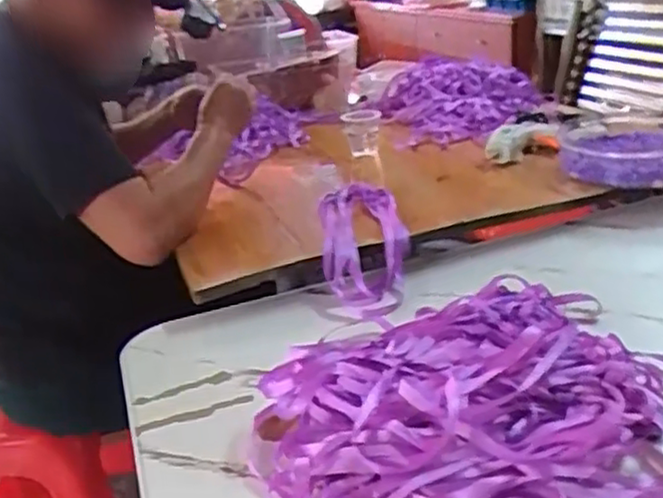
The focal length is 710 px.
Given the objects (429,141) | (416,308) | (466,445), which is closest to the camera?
(466,445)

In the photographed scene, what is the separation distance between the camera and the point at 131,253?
0.930 m

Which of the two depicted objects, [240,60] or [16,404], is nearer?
[16,404]

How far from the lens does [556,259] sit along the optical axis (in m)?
0.849

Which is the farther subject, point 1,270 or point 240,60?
point 240,60

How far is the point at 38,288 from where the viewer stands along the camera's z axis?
99.0 cm

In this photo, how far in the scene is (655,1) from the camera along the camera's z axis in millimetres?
2497

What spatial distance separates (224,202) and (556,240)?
593mm

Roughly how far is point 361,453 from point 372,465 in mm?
15

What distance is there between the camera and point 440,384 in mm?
572

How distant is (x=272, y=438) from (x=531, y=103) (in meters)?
1.120

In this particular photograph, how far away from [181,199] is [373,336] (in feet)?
1.177

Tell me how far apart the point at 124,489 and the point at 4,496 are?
0.311 meters

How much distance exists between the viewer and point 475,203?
3.658 ft

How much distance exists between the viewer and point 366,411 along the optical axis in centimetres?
54.2

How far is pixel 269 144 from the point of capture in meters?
1.444

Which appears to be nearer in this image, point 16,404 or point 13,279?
point 13,279

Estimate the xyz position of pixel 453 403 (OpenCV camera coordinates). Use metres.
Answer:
(0.093, 0.118, 0.540)

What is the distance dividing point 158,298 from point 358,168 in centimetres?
51.9

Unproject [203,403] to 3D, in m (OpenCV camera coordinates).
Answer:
(-0.117, 0.142, 0.661)

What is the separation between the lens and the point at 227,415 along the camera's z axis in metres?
0.631

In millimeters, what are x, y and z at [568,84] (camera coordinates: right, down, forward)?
(928, -643, 2755)

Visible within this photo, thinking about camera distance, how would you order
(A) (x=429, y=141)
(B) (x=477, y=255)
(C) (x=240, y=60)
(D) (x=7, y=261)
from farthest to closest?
1. (C) (x=240, y=60)
2. (A) (x=429, y=141)
3. (D) (x=7, y=261)
4. (B) (x=477, y=255)
